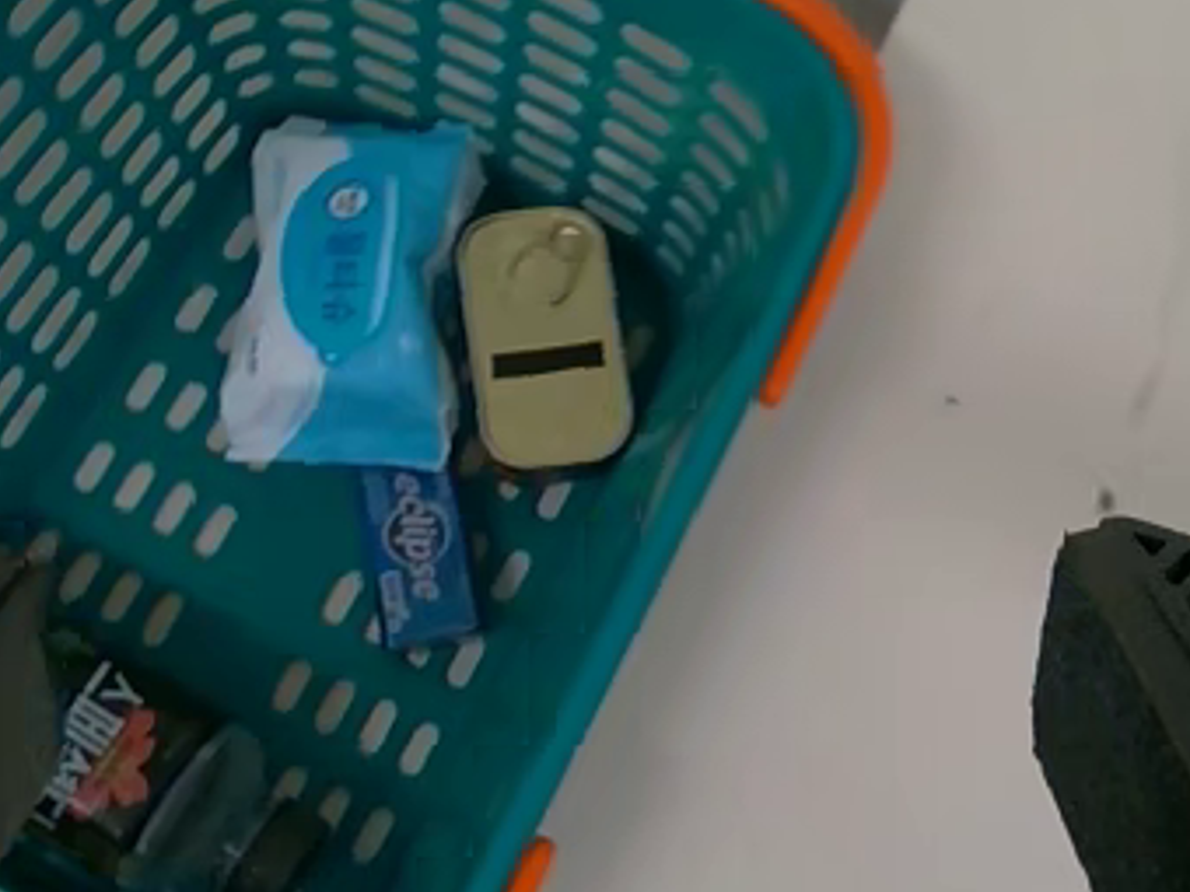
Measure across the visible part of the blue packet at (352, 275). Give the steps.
Actual size ≈ 12.8 cm
Edge pixels: (332, 462), (369, 128)
Apparent size = sqrt((369 - 332)^2 + (462 - 128)^2) = 336 px
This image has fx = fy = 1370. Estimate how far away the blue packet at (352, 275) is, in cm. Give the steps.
Distance = focal length * actual size / apparent size = 1370 * 12.8 / 336 = 52.2 cm
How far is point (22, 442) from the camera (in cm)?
49.9
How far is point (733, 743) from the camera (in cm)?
39.3
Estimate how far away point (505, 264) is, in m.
0.516
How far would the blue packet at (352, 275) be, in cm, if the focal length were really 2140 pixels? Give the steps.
Distance = focal length * actual size / apparent size = 2140 * 12.8 / 336 = 81.5 cm
